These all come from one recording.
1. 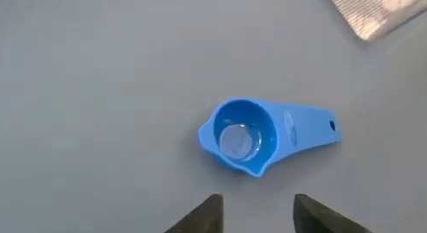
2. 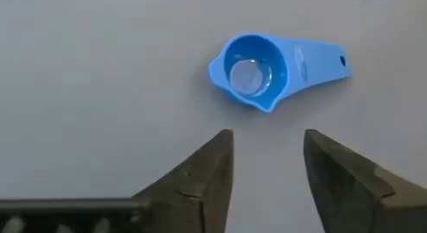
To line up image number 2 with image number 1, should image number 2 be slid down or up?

down

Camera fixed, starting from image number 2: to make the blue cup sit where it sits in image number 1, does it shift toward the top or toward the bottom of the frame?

toward the bottom

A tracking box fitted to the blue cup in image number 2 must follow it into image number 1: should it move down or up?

down

